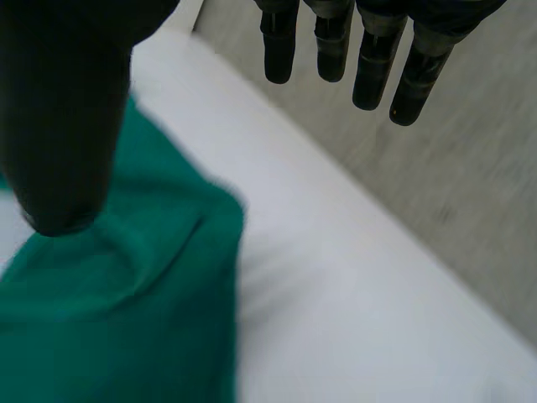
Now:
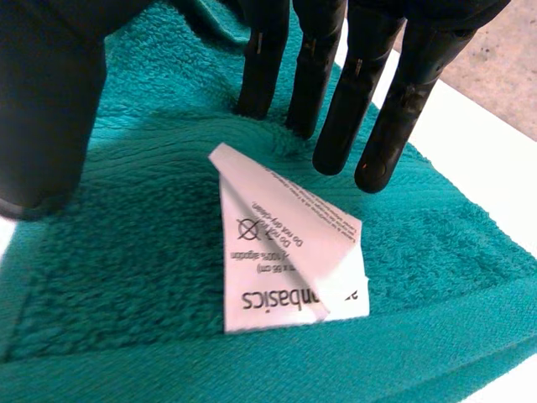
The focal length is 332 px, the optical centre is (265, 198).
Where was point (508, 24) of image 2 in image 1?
[466, 195]
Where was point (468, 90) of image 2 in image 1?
[430, 244]
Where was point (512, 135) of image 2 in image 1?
[458, 312]
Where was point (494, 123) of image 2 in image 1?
[443, 295]
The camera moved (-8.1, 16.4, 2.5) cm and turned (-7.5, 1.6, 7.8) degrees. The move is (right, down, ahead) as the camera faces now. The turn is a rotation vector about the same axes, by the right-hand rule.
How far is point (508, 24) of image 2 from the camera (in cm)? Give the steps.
In image 1: (466, 195)
Lens distortion: small
Corrected for the turn = (466, 195) rotated by (7.5, -1.6, -7.8) degrees = (451, 125)
Disparity in y = 125 − 24 = 101 px
Pixels from centre = 125 − 198 = -73 px
Depth = (focal length × move down − pixels from centre × move ahead) ÷ disparity = (332 × 16.4 − (-73) × 2.5) ÷ 101 = (5444.8 − (-182.5)) ÷ 101 = 5627.3 ÷ 101 = 55.7 cm
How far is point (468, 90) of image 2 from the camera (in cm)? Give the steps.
In image 1: (430, 244)
Lens distortion: small
Corrected for the turn = (430, 244) rotated by (7.5, -1.6, -7.8) degrees = (419, 178)
Disparity in y = 178 − 90 = 88 px
Pixels from centre = 178 − 198 = -20 px
Depth = (focal length × move down − pixels from centre × move ahead) ÷ disparity = (332 × 16.4 − (-20) × 2.5) ÷ 88 = (5444.8 − (-50)) ÷ 88 = 5494.8 ÷ 88 = 62.4 cm
